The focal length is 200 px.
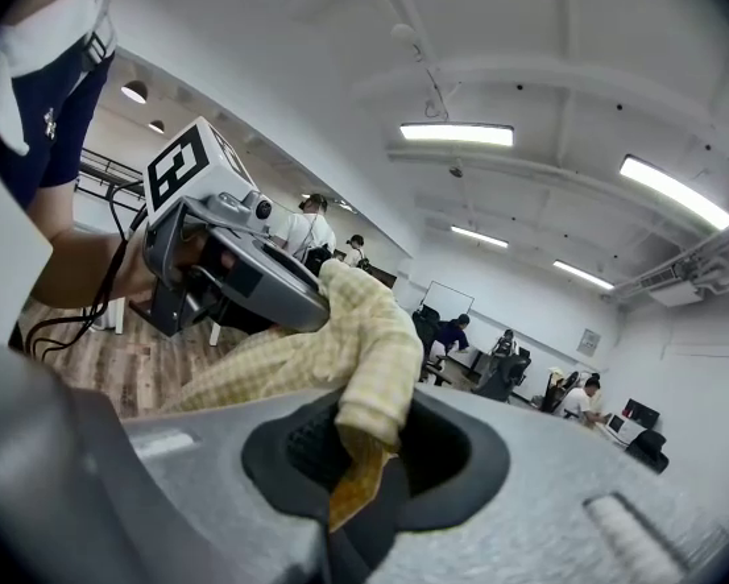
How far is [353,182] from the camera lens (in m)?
3.547

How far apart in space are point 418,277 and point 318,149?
4.219 m

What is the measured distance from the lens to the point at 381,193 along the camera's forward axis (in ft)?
13.602

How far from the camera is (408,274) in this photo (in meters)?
5.885

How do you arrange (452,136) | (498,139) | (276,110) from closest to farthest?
(498,139), (452,136), (276,110)

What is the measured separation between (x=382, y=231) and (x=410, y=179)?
4.580 ft

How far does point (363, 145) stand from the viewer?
124.78 inches

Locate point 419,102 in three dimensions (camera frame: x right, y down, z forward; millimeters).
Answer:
(741, -2640, 2054)

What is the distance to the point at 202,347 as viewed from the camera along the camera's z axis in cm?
157.4

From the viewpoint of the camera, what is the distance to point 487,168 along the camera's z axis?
98.00 inches

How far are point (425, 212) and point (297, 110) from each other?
399.9 centimetres

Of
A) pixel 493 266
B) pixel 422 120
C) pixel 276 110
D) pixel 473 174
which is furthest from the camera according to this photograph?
pixel 493 266

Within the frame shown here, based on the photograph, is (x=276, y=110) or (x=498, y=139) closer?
(x=498, y=139)

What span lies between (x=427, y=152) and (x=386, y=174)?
117.6cm

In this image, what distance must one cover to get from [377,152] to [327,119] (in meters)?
1.244

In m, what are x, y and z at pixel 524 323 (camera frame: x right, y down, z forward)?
(3.893, 0.813, 4.057)

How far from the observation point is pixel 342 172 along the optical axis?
3267 mm

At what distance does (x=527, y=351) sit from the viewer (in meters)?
3.934

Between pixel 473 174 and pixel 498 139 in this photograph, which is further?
pixel 473 174

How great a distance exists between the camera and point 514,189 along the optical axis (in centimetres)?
267.3

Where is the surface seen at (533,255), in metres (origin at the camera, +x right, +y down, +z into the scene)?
(4.119, -0.877, 3.915)

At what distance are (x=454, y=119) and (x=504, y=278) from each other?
3.943 metres
